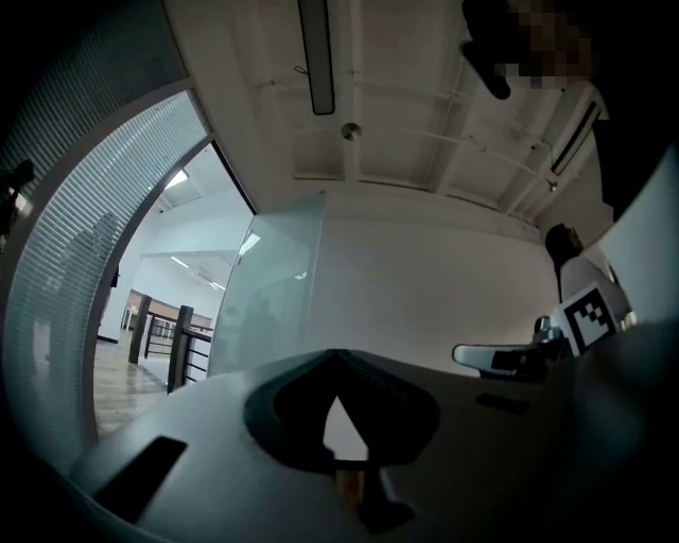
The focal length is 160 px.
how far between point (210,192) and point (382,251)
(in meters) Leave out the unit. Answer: 3.64
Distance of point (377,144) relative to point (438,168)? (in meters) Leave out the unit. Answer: 1.00
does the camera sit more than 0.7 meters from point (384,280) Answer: yes
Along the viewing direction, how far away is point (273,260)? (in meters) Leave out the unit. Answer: 1.15
